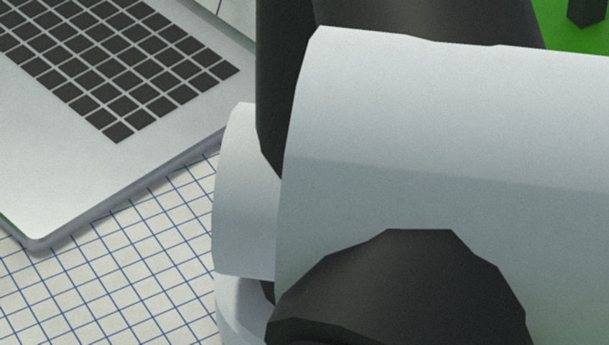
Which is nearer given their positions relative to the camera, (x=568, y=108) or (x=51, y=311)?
(x=568, y=108)

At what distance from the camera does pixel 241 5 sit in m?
1.034

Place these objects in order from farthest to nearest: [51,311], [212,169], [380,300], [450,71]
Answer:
[212,169] → [51,311] → [450,71] → [380,300]

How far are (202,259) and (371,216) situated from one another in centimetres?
50.1

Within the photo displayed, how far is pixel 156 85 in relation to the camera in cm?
100.7

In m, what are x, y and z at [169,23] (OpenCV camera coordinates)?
(-0.100, -0.110, 1.058)

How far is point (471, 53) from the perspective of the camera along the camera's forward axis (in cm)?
43.8

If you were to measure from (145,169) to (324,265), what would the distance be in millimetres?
542

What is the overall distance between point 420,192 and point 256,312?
1.405 feet

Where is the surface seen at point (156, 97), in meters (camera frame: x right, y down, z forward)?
(-0.103, -0.052, 1.000)

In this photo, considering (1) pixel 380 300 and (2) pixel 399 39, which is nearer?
(1) pixel 380 300

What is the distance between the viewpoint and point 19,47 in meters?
1.038

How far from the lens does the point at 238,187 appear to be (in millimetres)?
764

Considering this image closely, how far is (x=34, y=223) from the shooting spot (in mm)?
913

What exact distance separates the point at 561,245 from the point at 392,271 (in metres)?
0.049

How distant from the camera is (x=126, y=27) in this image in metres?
1.056

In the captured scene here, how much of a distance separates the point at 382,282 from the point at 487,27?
0.325ft

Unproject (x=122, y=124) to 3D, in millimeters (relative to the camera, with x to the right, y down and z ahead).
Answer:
(-124, -33, 978)

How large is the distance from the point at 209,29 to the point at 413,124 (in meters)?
0.653

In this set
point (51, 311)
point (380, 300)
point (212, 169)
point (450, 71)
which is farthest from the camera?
point (212, 169)

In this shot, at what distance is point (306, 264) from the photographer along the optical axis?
0.423 m

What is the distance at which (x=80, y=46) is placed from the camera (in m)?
1.039

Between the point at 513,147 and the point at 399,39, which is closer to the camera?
the point at 513,147
